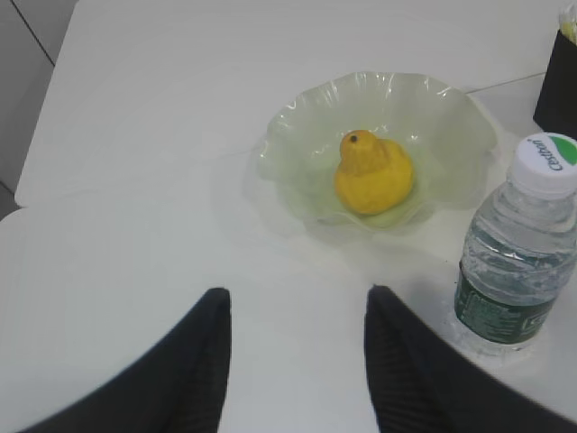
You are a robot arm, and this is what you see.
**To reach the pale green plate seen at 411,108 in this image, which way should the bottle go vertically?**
up

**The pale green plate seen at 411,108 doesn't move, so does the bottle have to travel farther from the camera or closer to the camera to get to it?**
farther

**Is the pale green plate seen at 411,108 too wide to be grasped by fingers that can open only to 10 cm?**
yes

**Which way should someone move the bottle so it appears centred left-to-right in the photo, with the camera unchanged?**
left

